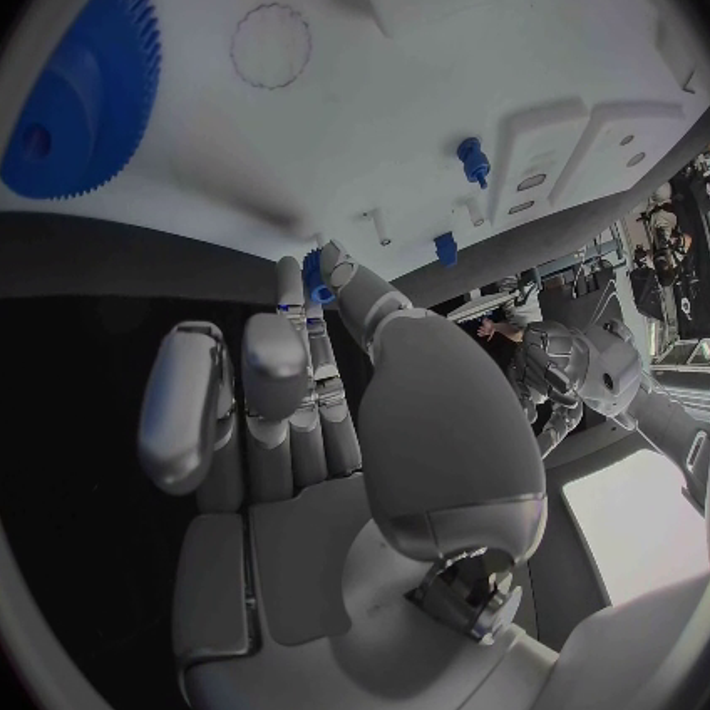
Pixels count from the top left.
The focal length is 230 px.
Question: Depth-wise, which is further back, the spot at x=452, y=230 or the spot at x=501, y=159?
Answer: the spot at x=452, y=230

Question: Check if the spot at x=493, y=216 is closer to camera than the spot at x=457, y=102. (yes/no)
Answer: no

Question: Which is at a greater distance from the camera, the spot at x=258, y=128 or the spot at x=536, y=156?
Answer: the spot at x=536, y=156

Question: Can you tell how far the spot at x=369, y=201 is from the camera? Roughly is fine. Say it as you would aloud.
Answer: twelve centimetres

Question: distance the spot at x=457, y=102 and the spot at x=536, y=156
Roughly is fine. Say it as you would aloud.
Answer: seven centimetres

Question: The spot at x=258, y=128 to the spot at x=493, y=216, how far? Roughly is fine. Say it as you would aloud.
Answer: nineteen centimetres

